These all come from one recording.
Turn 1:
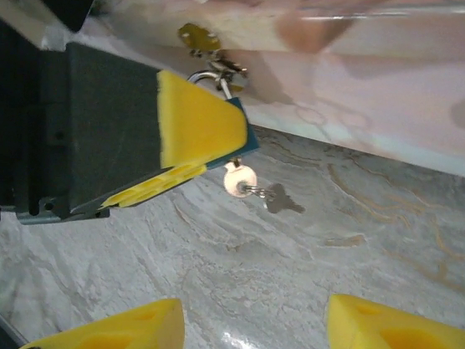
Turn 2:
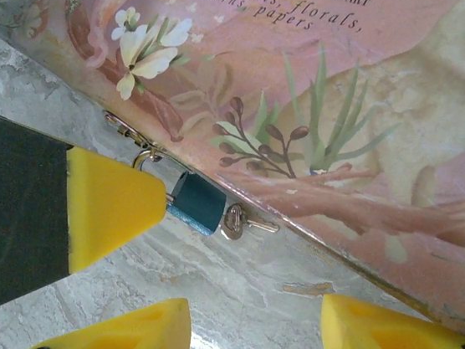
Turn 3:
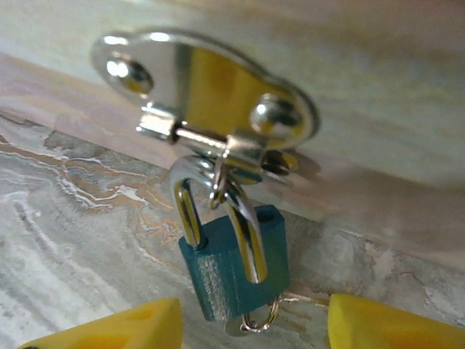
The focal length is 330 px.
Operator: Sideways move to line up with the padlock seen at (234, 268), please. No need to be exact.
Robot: 6 mm to the left
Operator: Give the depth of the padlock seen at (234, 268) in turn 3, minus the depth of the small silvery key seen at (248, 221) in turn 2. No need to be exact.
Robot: -88 mm
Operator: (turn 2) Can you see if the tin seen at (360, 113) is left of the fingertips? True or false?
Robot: false
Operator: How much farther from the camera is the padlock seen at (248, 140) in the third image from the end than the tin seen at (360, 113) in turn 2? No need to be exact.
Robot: 60 mm
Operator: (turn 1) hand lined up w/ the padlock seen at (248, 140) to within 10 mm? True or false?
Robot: false
